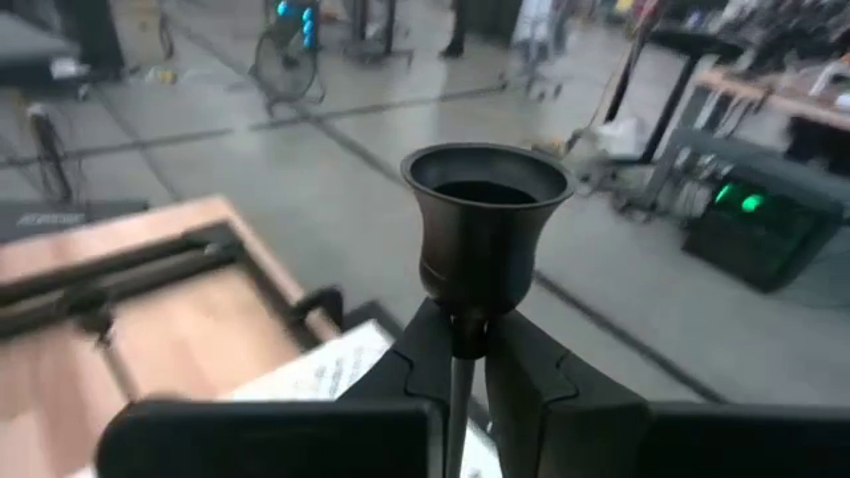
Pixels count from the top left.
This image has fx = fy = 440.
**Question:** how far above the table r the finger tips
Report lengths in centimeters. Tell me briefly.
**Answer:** The tips are 32.6 cm up.

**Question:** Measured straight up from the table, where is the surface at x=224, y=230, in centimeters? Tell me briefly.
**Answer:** Its height is 2.0 cm.

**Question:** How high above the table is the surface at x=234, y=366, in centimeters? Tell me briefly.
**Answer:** Its height is 0.0 cm.

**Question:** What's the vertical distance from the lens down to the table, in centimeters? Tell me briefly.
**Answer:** It's 40.3 cm up.

